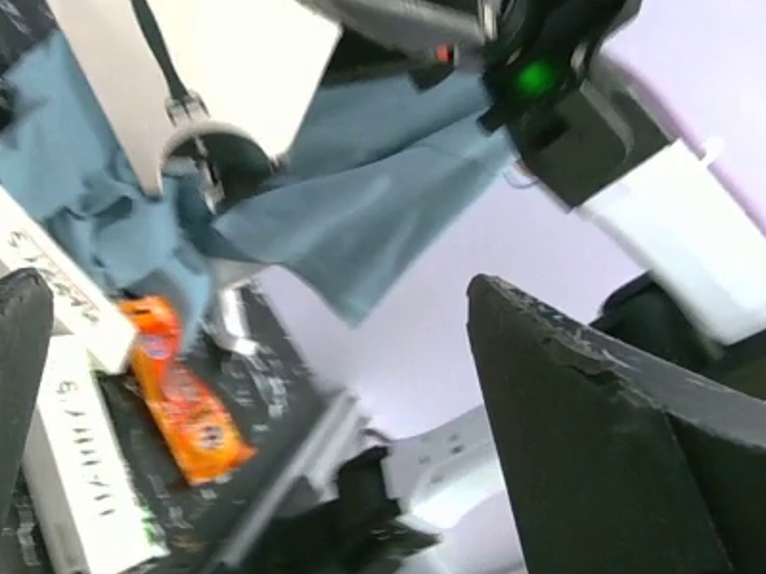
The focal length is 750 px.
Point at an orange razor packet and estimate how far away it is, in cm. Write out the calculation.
Pixel: (200, 431)
Edge pixels: (126, 302), (224, 473)
Apparent size = √((224 - 126)² + (473 - 302)²) = 197 px
Actual size ≈ 16.8 cm
Distance = focal length · actual size / apparent size = 750 · 16.8 / 197 = 64.0 cm
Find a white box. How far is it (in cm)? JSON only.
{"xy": [8, 242], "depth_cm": 55.1}
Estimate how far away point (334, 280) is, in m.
0.720
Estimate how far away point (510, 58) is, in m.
0.314
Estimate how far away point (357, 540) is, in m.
0.586
